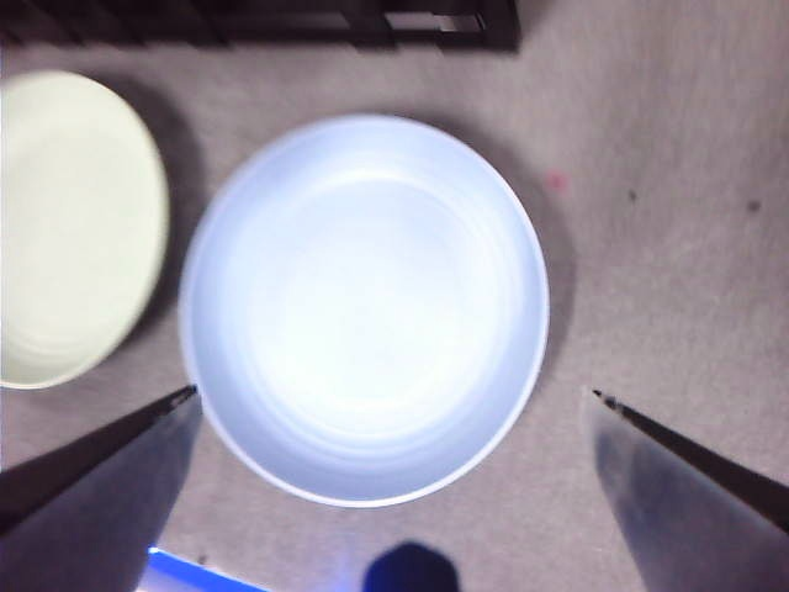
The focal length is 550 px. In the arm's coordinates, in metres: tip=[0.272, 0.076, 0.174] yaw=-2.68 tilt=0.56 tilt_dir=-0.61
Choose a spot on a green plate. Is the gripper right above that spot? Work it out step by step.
Green plate: at (67, 228)
Going straight down, the gripper lands at: (491, 380)
Offset right in the picture ≈ -0.279 m
Offset up in the picture ≈ 0.095 m
Picture right, in the arm's axes = (cos(yaw), sin(yaw)) = (cos(-2.68), sin(-2.68)) = (-0.895, -0.445)
Picture up, in the arm's axes = (-sin(yaw), cos(yaw)) = (0.445, -0.895)
Move = offset right × picture right + offset up × picture up = -0.279 × (-0.895, -0.445) + 0.095 × (0.445, -0.895) = (0.292, 0.039) m
Goal = tip + move = (0.272, 0.076) + (0.292, 0.039) = (0.564, 0.115) m
Length of the move = √(0.292² + 0.039²) = 0.295 m
Lined up (within 0.02 m)? 0.295 ≥ 0.02, so no
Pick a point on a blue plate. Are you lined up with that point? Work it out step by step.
Blue plate: at (364, 310)
Going straight down, the gripper lands at: (491, 380)
Offset right in the picture ≈ -0.069 m
Offset up in the picture ≈ 0.038 m
Picture right, in the arm's axes = (cos(yaw), sin(yaw)) = (cos(-2.68), sin(-2.68)) = (-0.895, -0.445)
Picture up, in the arm's axes = (-sin(yaw), cos(yaw)) = (0.445, -0.895)
Move = offset right × picture right + offset up × picture up = -0.069 × (-0.895, -0.445) + 0.038 × (0.445, -0.895) = (0.079, -0.003) m
Goal = tip + move = (0.272, 0.076) + (0.079, -0.003) = (0.351, 0.073) m
Length of the move = √(0.079² + (-0.003)²) = 0.079 m
Lined up (within 0.02 m)? 0.079 ≥ 0.02, so no
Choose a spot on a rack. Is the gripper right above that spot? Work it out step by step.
Rack: at (307, 24)
Going straight down, the gripper lands at: (491, 380)
Offset right in the picture ≈ -0.097 m
Offset up in the picture ≈ 0.196 m
Picture right, in the arm's axes = (cos(yaw), sin(yaw)) = (cos(-2.68), sin(-2.68)) = (-0.895, -0.445)
Picture up, in the arm's axes = (-sin(yaw), cos(yaw)) = (0.445, -0.895)
Move = offset right × picture right + offset up × picture up = -0.097 × (-0.895, -0.445) + 0.196 × (0.445, -0.895) = (0.174, -0.132) m
Goal = tip + move = (0.272, 0.076) + (0.174, -0.132) = (0.446, -0.056) m
Length of the move = √(0.174² + (-0.132)²) = 0.218 m
Lined up (within 0.02 m)? 0.218 ≥ 0.02, so no
